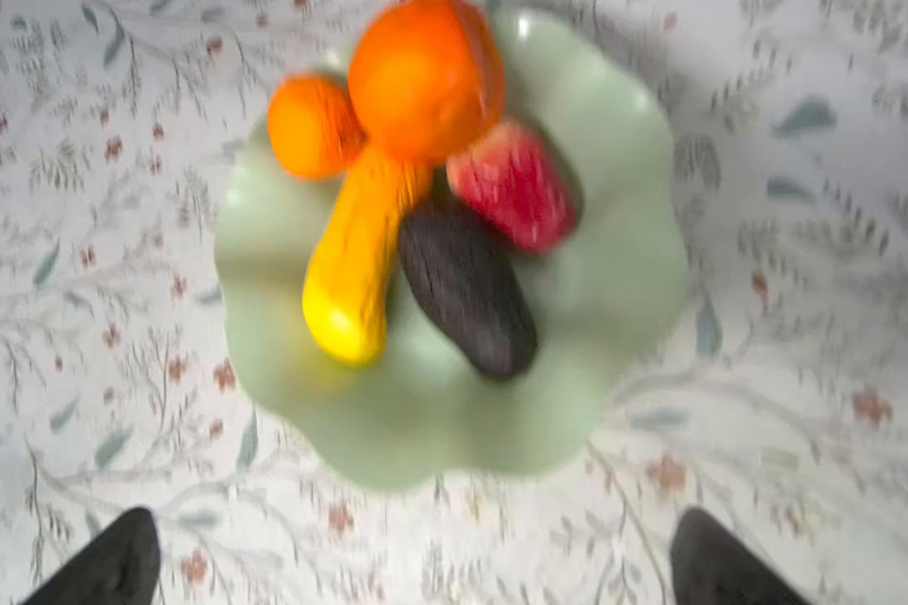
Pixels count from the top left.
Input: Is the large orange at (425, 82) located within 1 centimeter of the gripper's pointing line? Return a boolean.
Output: false
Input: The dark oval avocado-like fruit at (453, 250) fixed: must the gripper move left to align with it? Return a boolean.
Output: false
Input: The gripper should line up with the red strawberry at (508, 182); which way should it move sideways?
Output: right
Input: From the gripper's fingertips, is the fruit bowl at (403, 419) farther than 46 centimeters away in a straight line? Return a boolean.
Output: false
